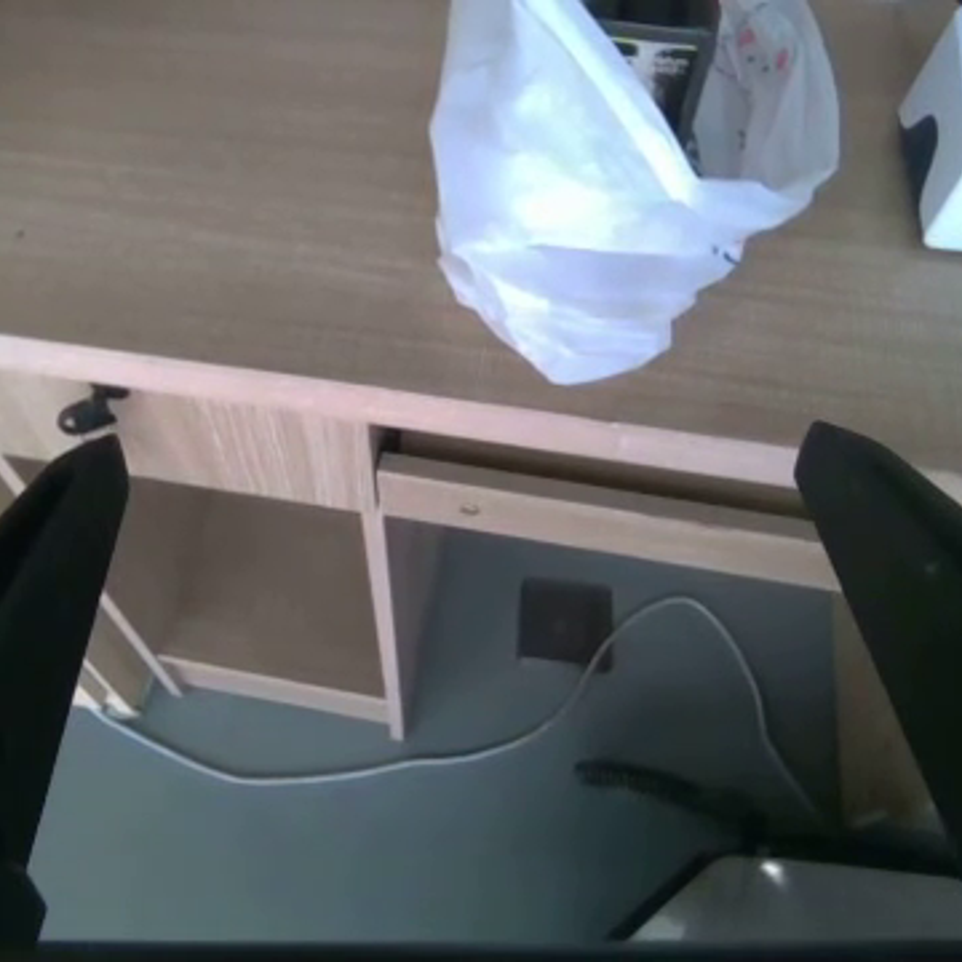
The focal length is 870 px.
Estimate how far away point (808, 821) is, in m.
0.981
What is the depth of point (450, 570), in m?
1.167
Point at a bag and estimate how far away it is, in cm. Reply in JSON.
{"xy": [618, 188], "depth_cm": 32.2}
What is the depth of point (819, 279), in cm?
45.0
